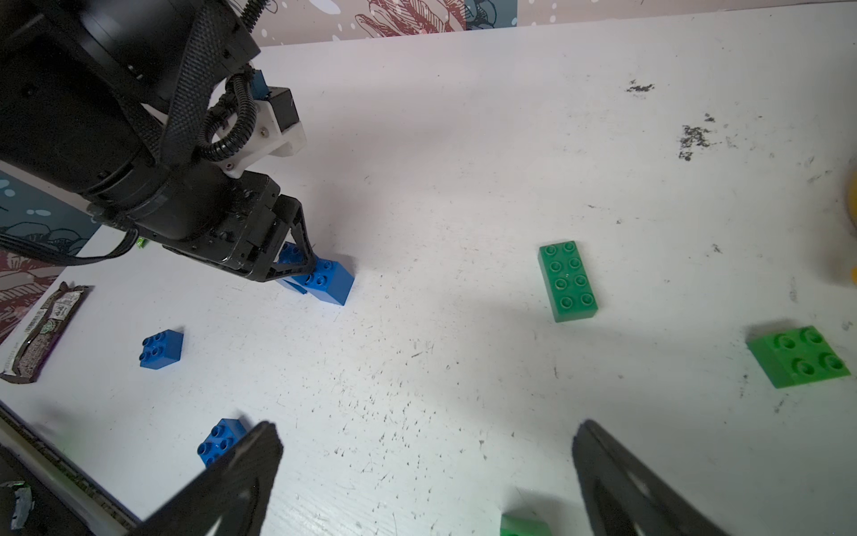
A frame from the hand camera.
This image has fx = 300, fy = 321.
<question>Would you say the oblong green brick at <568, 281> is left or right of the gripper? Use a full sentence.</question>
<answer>Relative to the end effector, the oblong green brick at <568, 281> falls on the right.</answer>
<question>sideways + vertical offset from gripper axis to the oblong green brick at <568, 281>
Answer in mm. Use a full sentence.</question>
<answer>Move the gripper 121 millimetres to the right and 41 millimetres down.</answer>
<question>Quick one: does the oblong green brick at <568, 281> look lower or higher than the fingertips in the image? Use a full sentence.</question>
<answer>The oblong green brick at <568, 281> is higher in the image.</answer>
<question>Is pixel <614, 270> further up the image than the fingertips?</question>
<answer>Yes.</answer>
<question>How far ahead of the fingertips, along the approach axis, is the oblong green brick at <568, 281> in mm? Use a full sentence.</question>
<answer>The forward distance from the fingertips along the approach axis to the oblong green brick at <568, 281> is 166 millimetres.</answer>
